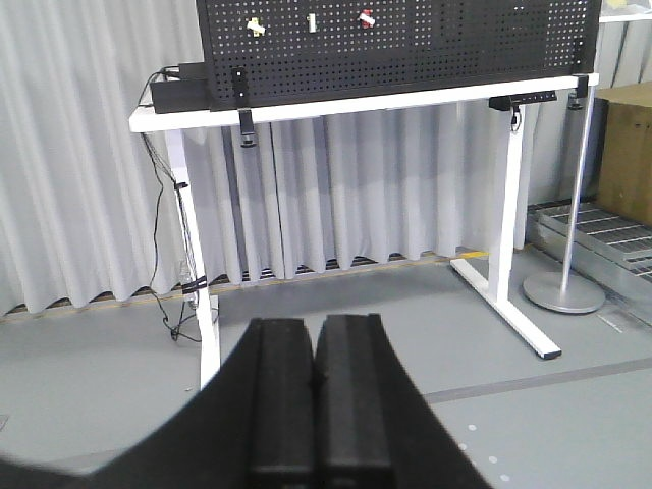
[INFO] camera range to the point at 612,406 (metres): 1.36
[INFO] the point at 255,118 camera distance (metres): 1.16
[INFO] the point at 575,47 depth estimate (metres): 1.28
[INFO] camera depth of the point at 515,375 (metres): 1.50
